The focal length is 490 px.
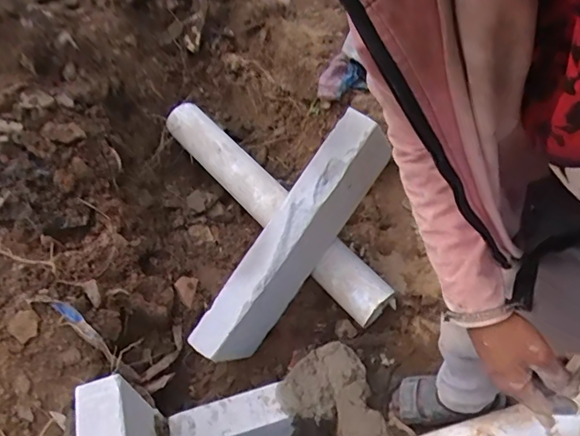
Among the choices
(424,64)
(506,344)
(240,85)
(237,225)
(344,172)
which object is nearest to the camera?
(424,64)

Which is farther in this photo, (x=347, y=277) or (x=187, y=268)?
(x=187, y=268)

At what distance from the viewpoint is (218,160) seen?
4.581 ft

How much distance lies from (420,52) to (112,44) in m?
1.477

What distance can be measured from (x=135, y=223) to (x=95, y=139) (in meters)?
0.250

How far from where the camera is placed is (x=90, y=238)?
3.664 ft

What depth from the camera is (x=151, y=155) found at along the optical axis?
4.727ft

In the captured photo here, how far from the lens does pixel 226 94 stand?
1.645 m

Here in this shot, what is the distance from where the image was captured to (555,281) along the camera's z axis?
21.49 inches

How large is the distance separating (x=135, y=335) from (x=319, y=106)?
2.456 feet

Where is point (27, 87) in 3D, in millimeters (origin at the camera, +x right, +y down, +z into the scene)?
(-701, -348, 1305)

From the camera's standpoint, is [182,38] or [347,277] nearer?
[347,277]

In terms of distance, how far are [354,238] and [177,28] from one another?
0.943 m

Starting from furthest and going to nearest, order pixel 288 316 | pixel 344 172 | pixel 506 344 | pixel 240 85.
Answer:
pixel 240 85, pixel 288 316, pixel 344 172, pixel 506 344

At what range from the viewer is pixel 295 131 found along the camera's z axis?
1.466 m

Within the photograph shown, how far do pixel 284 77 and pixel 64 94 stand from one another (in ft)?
2.010

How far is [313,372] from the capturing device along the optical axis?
102.7 cm

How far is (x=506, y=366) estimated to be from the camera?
1.533 feet

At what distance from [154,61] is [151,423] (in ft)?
3.600

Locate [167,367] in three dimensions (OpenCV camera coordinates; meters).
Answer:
(-0.280, 0.342, 1.121)

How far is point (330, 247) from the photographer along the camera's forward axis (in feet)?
3.976

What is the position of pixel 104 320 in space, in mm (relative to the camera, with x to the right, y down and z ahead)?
(-376, 207, 989)

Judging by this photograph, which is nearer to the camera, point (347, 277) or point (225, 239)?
point (347, 277)
